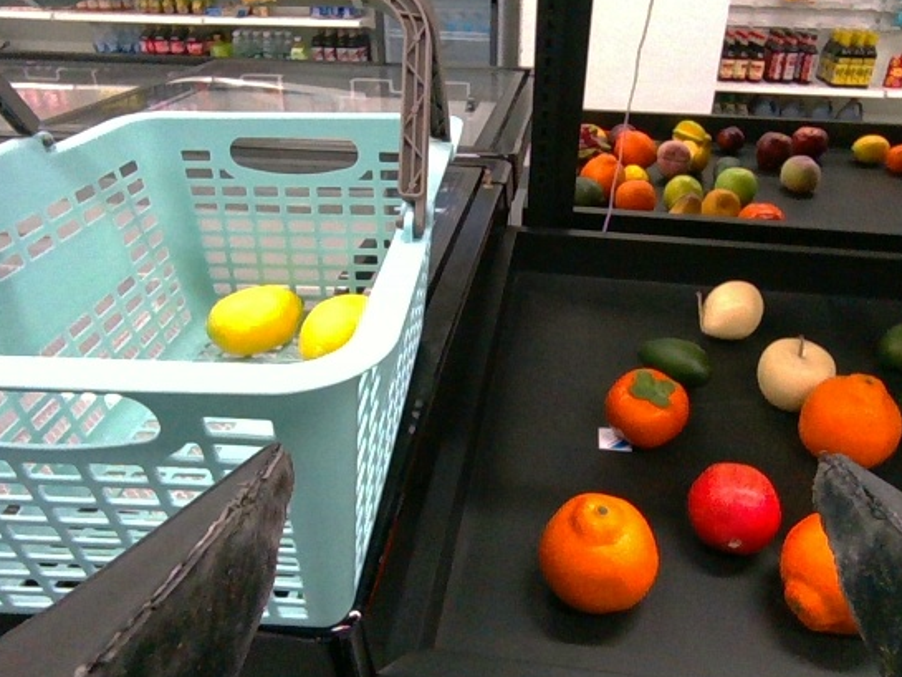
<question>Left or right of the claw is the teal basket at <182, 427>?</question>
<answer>left</answer>
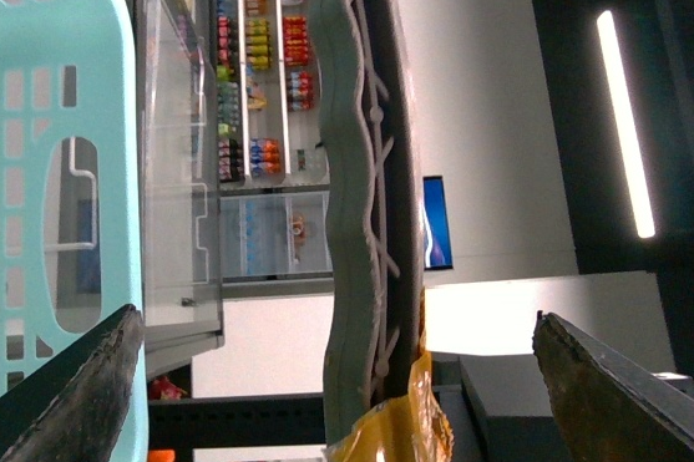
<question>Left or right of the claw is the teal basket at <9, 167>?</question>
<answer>left</answer>
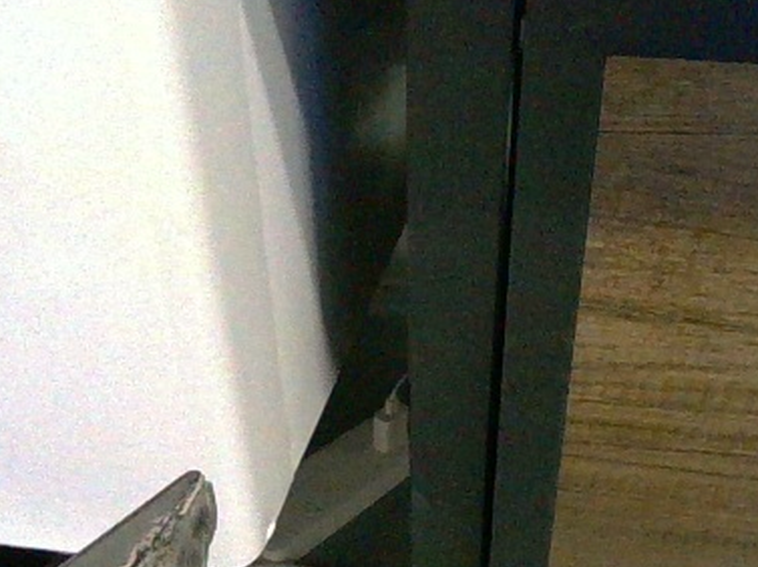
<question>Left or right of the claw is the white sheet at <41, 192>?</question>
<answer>left</answer>
